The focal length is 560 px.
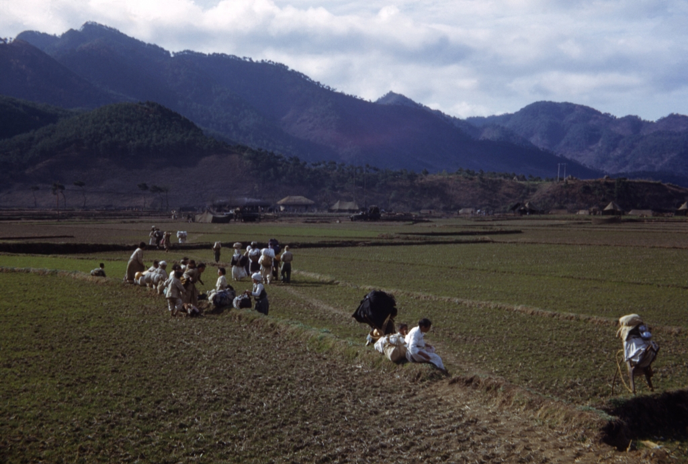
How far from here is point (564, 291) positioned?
789 inches

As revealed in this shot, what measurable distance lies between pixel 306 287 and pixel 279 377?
36.8ft

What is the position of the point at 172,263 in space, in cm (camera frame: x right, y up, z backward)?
(-817, -150, -2689)

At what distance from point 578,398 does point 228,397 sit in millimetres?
5549

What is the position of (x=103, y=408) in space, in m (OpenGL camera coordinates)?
(-3.48, -2.56, -8.17)

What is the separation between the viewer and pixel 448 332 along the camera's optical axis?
13.7 meters

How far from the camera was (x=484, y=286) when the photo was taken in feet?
69.5

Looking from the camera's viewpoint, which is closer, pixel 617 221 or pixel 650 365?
pixel 650 365

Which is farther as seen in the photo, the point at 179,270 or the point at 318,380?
the point at 179,270

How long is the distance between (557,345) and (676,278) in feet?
45.0

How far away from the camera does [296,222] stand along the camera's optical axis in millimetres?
74312

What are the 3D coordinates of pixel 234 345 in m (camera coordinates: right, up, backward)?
(-2.38, -2.47, -12.29)

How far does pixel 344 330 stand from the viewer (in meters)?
13.9

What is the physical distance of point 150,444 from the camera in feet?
23.5

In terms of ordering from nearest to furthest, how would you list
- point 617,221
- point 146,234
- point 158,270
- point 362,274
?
point 158,270 < point 362,274 < point 146,234 < point 617,221

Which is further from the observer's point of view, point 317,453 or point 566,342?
point 566,342

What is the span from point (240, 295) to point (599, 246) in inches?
1179

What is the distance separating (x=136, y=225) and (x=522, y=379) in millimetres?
56448

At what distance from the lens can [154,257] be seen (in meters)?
30.2

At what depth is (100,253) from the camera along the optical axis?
33594 mm

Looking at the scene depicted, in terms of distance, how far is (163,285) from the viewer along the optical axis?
703 inches

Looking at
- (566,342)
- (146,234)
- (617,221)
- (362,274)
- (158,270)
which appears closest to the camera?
(566,342)

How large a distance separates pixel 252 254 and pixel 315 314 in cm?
727
